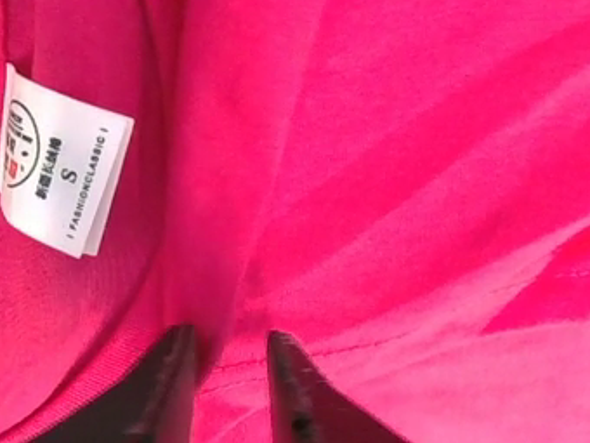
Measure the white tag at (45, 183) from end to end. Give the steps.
Physical span ≈ 2.5 cm
Opposite edges: (31, 237), (69, 99)
Span in pixels = √((69 − 31)² + (237 − 99)²) = 143 px
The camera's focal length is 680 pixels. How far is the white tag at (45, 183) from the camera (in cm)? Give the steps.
Distance = focal length × physical span / span in pixels = 680 × 2.5 / 143 = 11.9 cm
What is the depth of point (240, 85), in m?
0.12
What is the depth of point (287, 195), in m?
0.15
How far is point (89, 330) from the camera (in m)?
0.15
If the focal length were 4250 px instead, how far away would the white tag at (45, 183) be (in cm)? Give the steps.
Distance = focal length × physical span / span in pixels = 4250 × 2.5 / 143 = 74.3 cm
